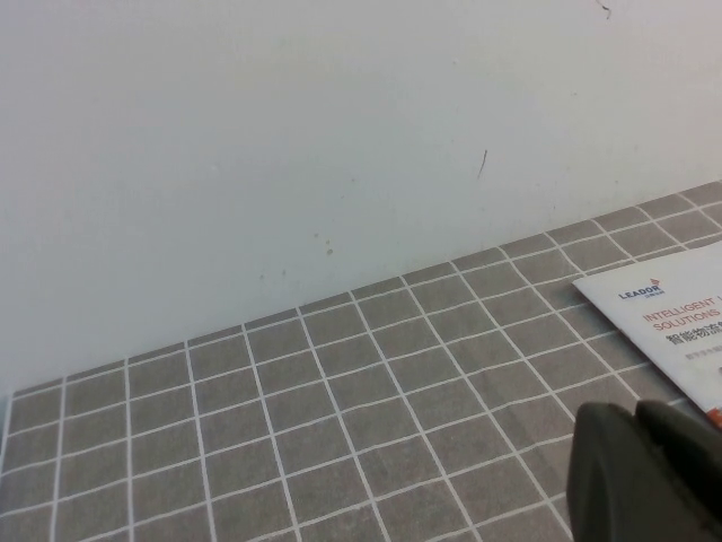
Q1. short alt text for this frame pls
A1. Grey gridded surface beside a pale wall

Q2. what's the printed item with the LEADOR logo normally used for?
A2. It's normally used to tell people about a company and its products.

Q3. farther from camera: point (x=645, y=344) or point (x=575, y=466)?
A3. Point (x=645, y=344) is further away.

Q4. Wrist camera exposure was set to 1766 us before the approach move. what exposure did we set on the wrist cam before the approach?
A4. 1766 us

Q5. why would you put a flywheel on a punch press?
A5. It stores rotational energy between strokes and releases it quickly during the punch.

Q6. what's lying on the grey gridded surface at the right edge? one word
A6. brochure

